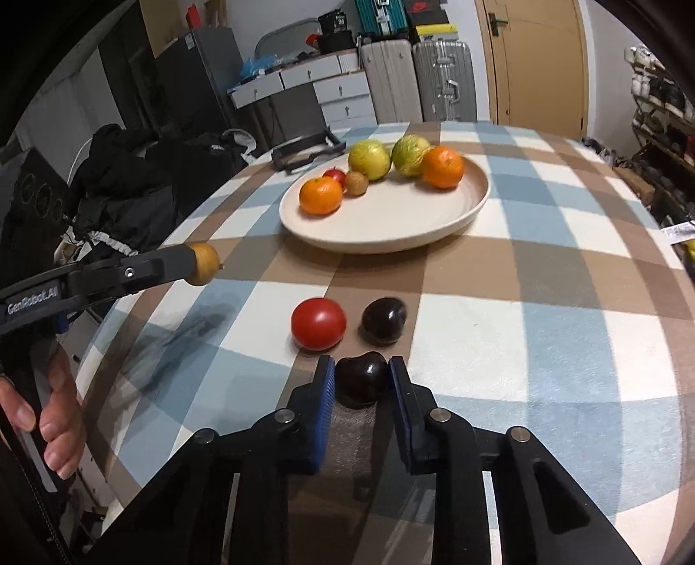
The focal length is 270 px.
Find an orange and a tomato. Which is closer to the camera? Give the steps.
Orange: pixel (442, 163), depth ≈ 21.5 cm
Tomato: pixel (317, 322), depth ≈ 13.7 cm
Comparison: 13.7 < 21.5
Answer: tomato
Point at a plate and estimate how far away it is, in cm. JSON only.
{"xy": [399, 214], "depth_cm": 22.5}
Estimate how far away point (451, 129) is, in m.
0.394
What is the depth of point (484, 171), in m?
0.206
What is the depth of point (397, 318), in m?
0.137
